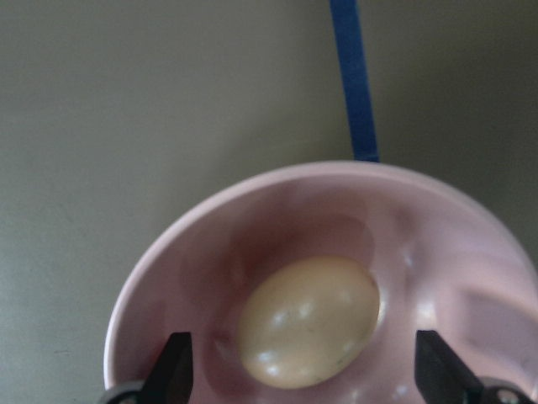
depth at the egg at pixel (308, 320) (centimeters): 13.6
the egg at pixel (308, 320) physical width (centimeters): 5.8
